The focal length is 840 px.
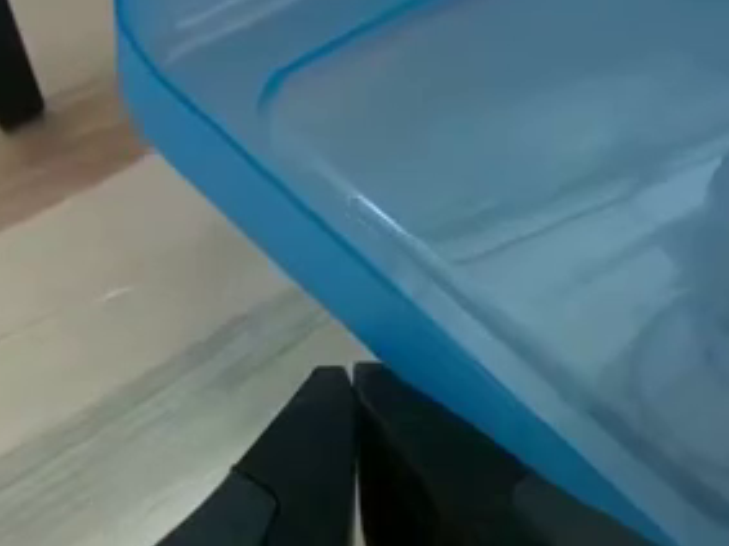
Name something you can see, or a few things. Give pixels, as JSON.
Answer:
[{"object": "clear blue lid", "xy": [655, 274]}]

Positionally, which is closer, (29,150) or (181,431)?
(181,431)

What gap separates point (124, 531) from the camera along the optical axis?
134 mm

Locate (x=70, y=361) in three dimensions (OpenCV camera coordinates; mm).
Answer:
(-54, 16, 150)

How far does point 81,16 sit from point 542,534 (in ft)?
0.587

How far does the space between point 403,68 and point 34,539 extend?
121 millimetres

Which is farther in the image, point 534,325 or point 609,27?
point 609,27

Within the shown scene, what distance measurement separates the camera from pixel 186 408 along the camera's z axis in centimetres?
14.7

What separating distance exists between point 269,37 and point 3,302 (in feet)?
0.268

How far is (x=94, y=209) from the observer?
169mm

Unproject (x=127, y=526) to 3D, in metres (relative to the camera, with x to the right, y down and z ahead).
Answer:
(-0.039, 0.042, 0.135)

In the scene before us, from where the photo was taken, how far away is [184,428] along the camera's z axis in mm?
145

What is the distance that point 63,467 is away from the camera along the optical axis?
0.457 feet

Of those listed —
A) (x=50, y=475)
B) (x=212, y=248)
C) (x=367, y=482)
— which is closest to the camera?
(x=367, y=482)

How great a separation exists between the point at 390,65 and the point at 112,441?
10.0 cm

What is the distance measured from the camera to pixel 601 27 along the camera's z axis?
0.199 meters

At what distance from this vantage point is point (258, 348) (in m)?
0.154

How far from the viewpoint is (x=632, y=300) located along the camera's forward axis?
0.158m
